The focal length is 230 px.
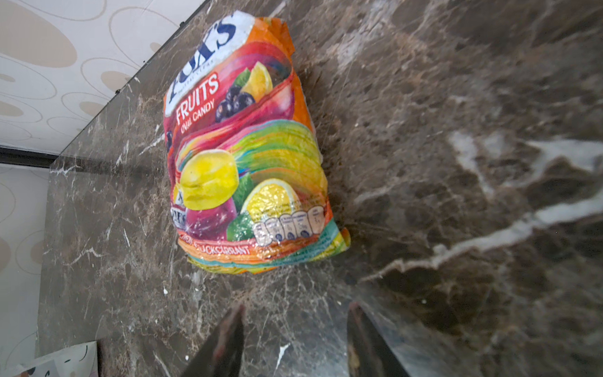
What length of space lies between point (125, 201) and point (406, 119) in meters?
0.315

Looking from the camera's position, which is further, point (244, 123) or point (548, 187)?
point (244, 123)

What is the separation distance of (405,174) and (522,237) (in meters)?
0.044

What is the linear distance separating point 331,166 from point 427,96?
53 mm

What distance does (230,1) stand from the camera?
0.189m

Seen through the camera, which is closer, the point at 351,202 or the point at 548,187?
the point at 548,187

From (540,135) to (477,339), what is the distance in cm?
7.2

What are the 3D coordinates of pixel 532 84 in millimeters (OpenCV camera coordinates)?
(83, -35, 85)

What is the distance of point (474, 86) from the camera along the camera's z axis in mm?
94

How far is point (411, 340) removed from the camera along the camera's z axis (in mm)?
100

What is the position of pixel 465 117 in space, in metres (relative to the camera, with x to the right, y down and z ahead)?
(0.066, -0.027, 0.095)

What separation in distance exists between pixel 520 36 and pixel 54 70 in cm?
51.0

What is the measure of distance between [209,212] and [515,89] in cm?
14.4

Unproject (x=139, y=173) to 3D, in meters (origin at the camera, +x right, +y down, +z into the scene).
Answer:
(-0.187, -0.016, 0.260)

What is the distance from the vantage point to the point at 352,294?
0.377 feet

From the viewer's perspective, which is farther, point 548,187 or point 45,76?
point 45,76

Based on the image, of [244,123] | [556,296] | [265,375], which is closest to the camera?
[556,296]

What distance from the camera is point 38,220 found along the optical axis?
0.561m

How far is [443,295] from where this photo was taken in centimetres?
9.5

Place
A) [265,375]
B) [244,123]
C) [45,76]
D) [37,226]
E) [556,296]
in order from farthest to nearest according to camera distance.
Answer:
[37,226], [45,76], [265,375], [244,123], [556,296]

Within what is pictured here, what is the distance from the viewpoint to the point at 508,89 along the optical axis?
88mm

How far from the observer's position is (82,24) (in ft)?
0.865

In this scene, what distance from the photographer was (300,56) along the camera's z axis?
0.144 meters
